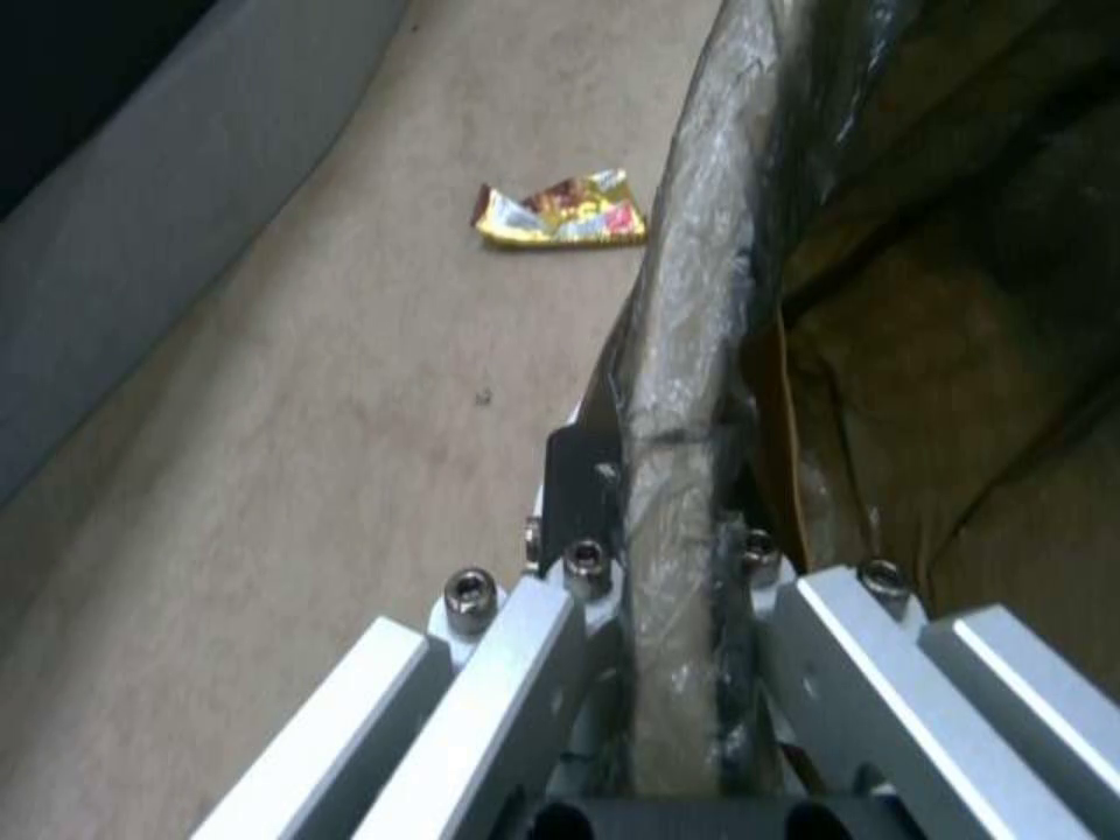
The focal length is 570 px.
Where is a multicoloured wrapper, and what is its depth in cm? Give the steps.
Pixel: (560, 215)
Opposite edges: (473, 222), (637, 205)
Size in the image = sqrt((637 - 473)^2 + (222 - 205)^2) = 165 px
Physical size ≈ 18.9 cm
Depth = focal length * physical size / size in the image = 570 * 18.9 / 165 = 65.3 cm
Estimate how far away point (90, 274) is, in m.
0.575
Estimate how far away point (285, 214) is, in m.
0.761
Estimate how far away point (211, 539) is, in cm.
53.9
